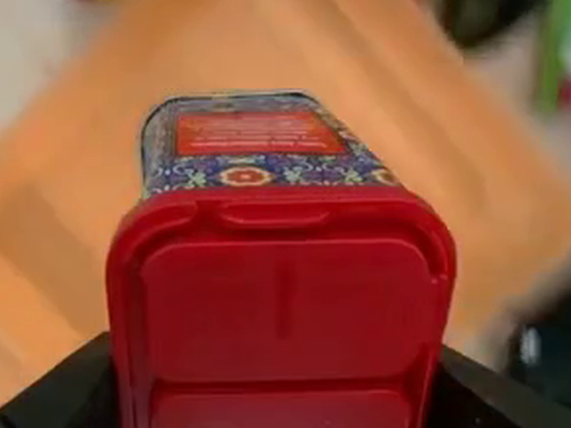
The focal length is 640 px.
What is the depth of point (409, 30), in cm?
28.9
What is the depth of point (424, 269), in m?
0.082
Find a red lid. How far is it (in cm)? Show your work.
Location: (279, 283)
Opposite edges: (118, 376), (430, 376)
Size in pixels = 430 − 118 = 312 px
Real size ≈ 4.3 cm
Depth = focal length × real size / size in pixels = 640 × 4.3 / 312 = 8.8 cm
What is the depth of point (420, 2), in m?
0.283
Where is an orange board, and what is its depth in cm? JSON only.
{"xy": [271, 8], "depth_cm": 29.3}
